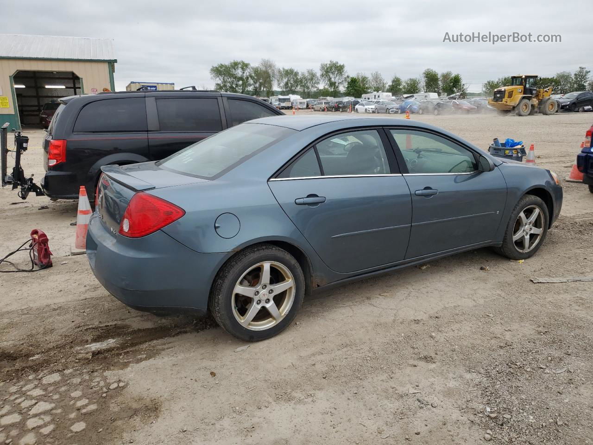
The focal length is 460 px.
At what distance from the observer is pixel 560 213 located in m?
6.81

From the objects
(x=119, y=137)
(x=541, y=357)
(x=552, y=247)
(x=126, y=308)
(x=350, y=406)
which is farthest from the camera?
(x=119, y=137)

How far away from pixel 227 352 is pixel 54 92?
3859cm

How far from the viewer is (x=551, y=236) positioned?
5.78m

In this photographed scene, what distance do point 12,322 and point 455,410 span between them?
331 centimetres

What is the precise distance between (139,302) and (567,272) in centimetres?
407

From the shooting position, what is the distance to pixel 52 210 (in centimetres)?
736

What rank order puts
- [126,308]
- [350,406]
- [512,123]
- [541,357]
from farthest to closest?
[512,123] > [126,308] > [541,357] > [350,406]

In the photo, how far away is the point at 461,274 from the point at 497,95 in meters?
31.4

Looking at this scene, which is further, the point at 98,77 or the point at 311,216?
the point at 98,77

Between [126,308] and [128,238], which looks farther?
[126,308]

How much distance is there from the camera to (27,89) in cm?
3462

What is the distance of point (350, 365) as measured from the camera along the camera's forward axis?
3.06m

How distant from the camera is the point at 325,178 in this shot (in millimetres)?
3549

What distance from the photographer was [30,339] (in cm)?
338

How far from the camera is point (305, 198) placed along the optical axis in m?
3.37

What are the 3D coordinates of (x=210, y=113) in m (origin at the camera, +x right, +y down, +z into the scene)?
(-1.33, -1.68, 7.15)

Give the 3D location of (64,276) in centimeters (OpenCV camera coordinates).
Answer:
(-230, 53, 459)

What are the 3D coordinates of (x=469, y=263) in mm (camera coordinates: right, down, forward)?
(1834, 433, 4895)

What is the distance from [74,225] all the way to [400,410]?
5422 mm

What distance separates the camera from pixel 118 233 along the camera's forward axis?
3.11m

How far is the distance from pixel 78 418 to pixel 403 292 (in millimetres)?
2765
